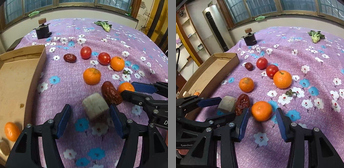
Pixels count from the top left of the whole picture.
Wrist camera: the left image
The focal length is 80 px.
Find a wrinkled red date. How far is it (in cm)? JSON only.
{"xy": [111, 93], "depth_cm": 12.4}
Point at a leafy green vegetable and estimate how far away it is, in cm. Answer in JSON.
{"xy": [104, 25], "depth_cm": 35.7}
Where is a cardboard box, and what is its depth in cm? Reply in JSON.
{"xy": [40, 72], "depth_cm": 14.3}
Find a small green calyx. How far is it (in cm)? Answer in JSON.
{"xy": [126, 72], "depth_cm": 18.2}
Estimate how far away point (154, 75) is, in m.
0.174
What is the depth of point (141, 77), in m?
0.187
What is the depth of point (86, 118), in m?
0.119
